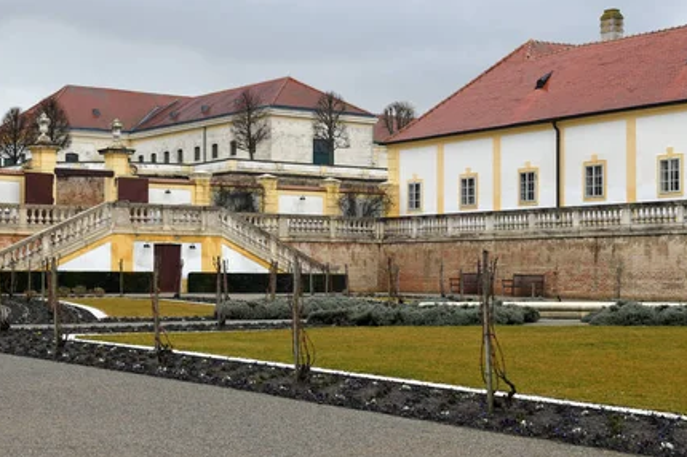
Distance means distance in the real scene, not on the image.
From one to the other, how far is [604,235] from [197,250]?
15.3m

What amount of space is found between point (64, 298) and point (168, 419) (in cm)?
2845

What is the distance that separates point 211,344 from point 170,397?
24.0ft

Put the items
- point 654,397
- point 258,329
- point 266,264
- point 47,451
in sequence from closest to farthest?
1. point 47,451
2. point 654,397
3. point 258,329
4. point 266,264

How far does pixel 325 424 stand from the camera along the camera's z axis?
13.5 meters

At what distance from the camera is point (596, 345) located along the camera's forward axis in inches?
896

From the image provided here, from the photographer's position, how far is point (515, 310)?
98.6ft

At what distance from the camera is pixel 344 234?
5431 cm

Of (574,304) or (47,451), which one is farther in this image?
(574,304)

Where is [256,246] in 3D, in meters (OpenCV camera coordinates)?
(-3.26, 0.69, 50.28)

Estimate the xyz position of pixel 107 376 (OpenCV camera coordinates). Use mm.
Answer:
(-3242, 2033, 18485)

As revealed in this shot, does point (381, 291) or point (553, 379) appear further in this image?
point (381, 291)

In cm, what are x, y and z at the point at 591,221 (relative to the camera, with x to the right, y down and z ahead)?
(834, -24, 4500)

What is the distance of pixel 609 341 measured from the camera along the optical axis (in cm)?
2382

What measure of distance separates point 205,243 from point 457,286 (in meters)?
9.56

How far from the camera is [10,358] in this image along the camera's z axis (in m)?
21.2

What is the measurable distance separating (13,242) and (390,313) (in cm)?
2236

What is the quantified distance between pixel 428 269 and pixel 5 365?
33.2m

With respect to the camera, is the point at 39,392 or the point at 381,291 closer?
the point at 39,392

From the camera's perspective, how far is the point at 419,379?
17.2m

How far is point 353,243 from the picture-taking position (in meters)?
54.4

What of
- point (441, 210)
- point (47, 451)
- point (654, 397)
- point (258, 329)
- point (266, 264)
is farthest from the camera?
point (441, 210)

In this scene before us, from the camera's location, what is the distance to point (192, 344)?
76.6 ft
